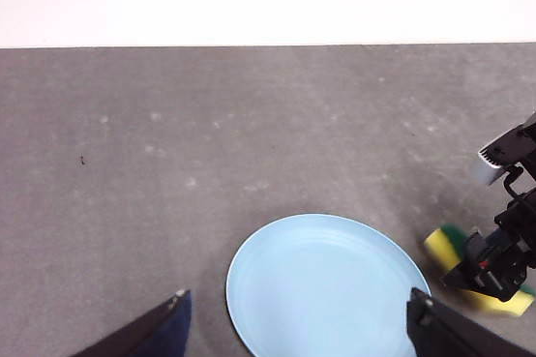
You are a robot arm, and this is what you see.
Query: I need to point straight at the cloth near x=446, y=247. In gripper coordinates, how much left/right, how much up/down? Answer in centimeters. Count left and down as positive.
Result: -15.6, 12.4
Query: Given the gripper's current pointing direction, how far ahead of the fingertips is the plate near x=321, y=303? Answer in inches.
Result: 10.3
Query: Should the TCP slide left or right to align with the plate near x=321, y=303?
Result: right
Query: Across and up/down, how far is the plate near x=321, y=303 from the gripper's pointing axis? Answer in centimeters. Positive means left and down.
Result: -2.2, 16.2
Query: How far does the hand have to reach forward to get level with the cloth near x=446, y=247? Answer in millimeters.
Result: 312
